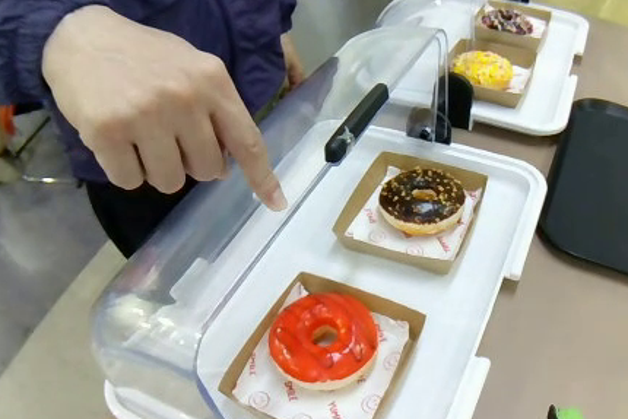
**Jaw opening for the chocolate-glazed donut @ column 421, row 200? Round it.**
My estimate is 9cm.

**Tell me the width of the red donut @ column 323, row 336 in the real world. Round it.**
9cm wide.

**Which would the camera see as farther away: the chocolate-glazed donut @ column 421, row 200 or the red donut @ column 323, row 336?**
The chocolate-glazed donut, it's more distant.

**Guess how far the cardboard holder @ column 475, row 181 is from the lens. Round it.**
Maybe 59cm.

